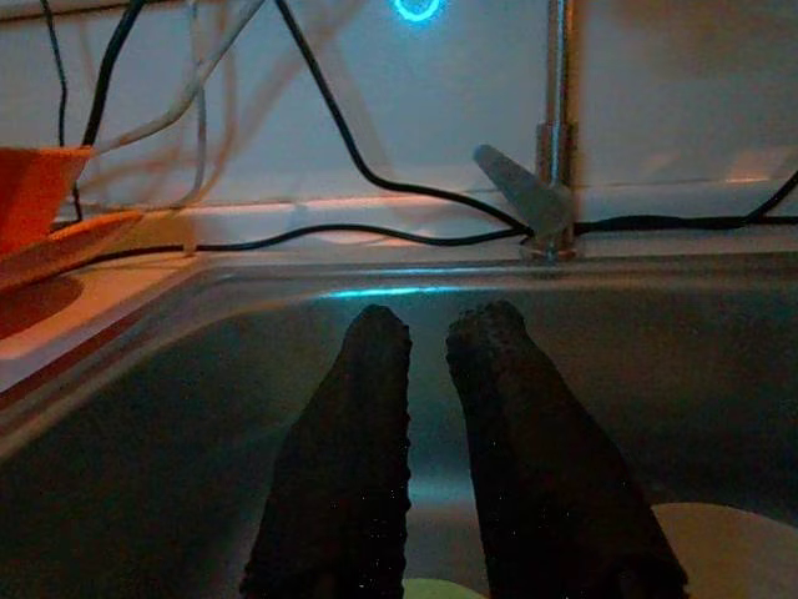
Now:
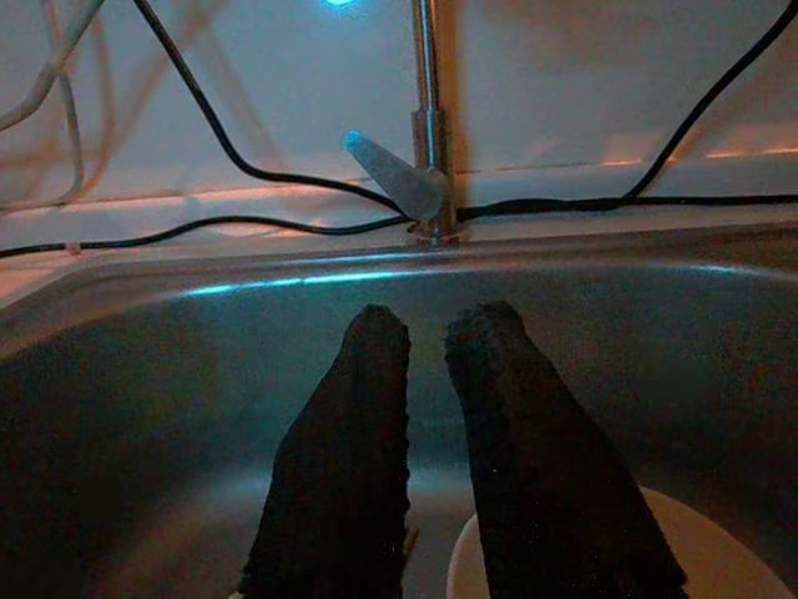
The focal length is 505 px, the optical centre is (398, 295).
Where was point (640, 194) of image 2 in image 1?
[767, 213]
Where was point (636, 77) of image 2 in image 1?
[774, 90]
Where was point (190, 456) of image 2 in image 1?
hidden
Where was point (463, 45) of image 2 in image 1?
[588, 58]
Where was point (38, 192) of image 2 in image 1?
[156, 196]
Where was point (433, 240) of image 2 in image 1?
[548, 254]
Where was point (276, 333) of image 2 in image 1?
hidden
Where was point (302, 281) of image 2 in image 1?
[420, 291]
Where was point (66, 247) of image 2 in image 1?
[184, 249]
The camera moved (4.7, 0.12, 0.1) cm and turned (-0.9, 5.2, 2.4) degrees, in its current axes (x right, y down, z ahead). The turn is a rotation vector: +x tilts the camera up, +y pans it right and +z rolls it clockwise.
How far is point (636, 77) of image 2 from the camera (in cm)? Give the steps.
In image 1: (774, 90)
Lens distortion: small
Corrected for the turn = (774, 90) rotated by (0.9, -5.2, -2.4) degrees = (701, 79)
Shift in x = 701 - 636 = 65 px
Pixels from centre = 701 - 398 = 303 px
Depth = (focal length * move right - pixels from centre * move ahead) / shift = (505 * 4.7 - 303 * 0.1) / 65 = (2373.5 - 30.3) / 65 = 2343.2 / 65 = 36.0 cm
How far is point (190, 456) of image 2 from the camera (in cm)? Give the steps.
In image 1: hidden, so can't triangulate
Estimated depth ~ 34.4 cm
